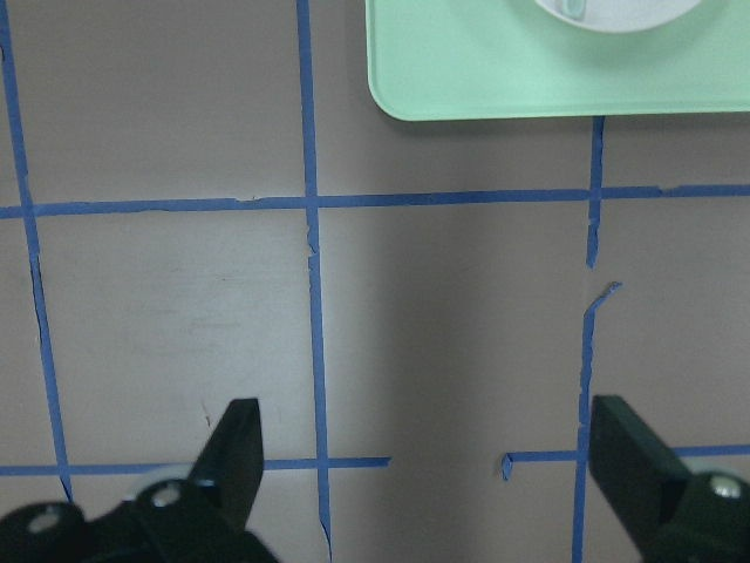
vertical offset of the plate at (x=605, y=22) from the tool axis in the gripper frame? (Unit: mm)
Up: 183 mm.
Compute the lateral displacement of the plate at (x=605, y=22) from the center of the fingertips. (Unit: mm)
Right: 160 mm.
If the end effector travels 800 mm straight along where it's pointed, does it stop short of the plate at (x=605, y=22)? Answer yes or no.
No.
